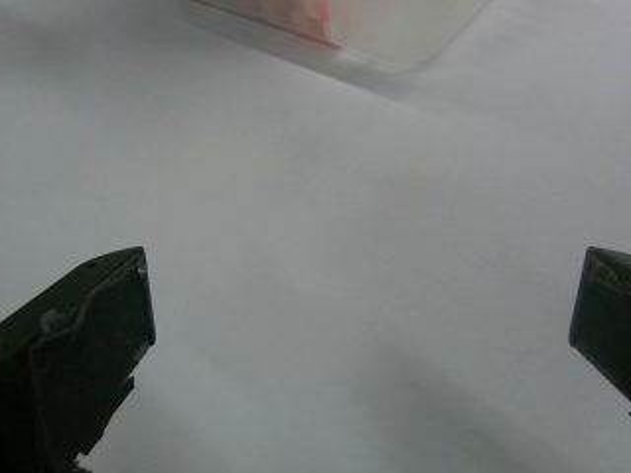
Query: Is it the case that the point at [462, 391] is closer to the camera than the bin at pixel [369, 30]? True or false?
Result: true
Query: Work out how far the point at [576, 412] is from the camera's viewpoint. (Unit: mm)
Result: 139 mm from the camera.
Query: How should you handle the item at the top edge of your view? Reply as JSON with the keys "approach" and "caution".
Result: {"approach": "move so that it is fully in view, then grip it gently by a side or rim", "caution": "keep it level and don't squeeze hard, as it may be thin plastic with something inside"}
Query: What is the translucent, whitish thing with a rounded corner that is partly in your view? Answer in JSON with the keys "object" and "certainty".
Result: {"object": "what looks like a plastic container or tray", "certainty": "moderate, since most of it is out of view"}
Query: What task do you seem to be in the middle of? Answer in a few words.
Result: Unclear; perhaps approaching a plastic container
